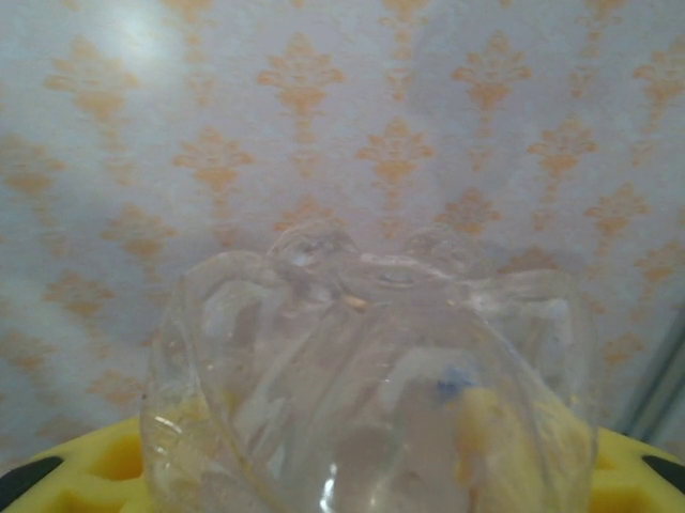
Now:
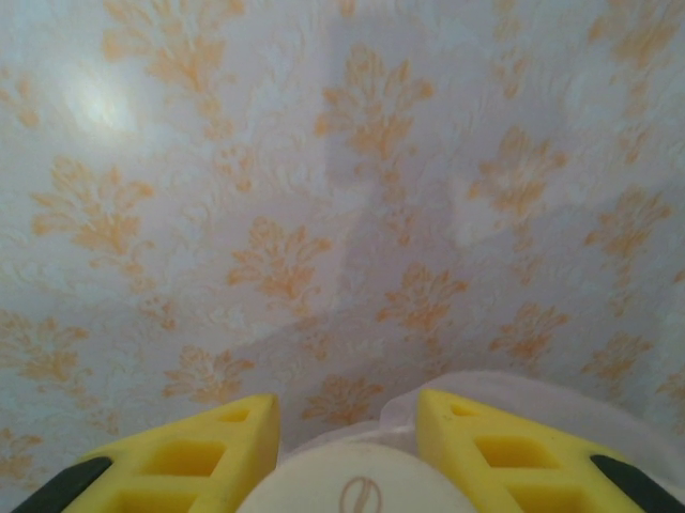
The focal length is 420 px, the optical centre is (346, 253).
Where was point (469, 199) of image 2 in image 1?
[435, 222]
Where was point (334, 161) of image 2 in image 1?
[362, 176]
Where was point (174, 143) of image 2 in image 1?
[276, 138]
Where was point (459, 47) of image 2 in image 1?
[453, 134]
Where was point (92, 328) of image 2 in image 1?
[179, 232]
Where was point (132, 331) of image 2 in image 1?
[202, 241]
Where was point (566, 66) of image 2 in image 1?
[511, 163]
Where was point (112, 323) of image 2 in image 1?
[193, 232]
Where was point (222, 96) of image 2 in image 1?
[312, 121]
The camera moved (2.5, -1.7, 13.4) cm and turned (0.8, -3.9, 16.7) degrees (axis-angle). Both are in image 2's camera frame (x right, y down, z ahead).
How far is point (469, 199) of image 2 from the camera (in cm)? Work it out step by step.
Match in image 1: (435, 222)
Lens distortion: small
Without the rotation = (435, 222) rotated by (-0.8, 3.9, -16.7) degrees = (453, 199)
Shift in x = 453 - 469 = -16 px
Pixels from centre = 453 - 346 = 107 px
Depth = (focal length * move right - pixels from centre * move ahead) / shift = (420 * 2.5 - 107 * 13.4) / (-16) = (1050 - 1433.8) / (-16) = -383.8 / (-16) = 24.0 cm
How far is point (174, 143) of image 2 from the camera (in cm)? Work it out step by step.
Match in image 1: (276, 138)
Lens distortion: small
Without the rotation = (276, 138) rotated by (-0.8, 3.9, -16.7) degrees = (276, 166)
Shift in x = 276 - 174 = 102 px
Pixels from centre = 276 - 346 = -70 px
Depth = (focal length * move right - pixels from centre * move ahead) / shift = (420 * 2.5 - (-70) * 13.4) / 102 = (1050 - (-938)) / 102 = 1988 / 102 = 19.5 cm
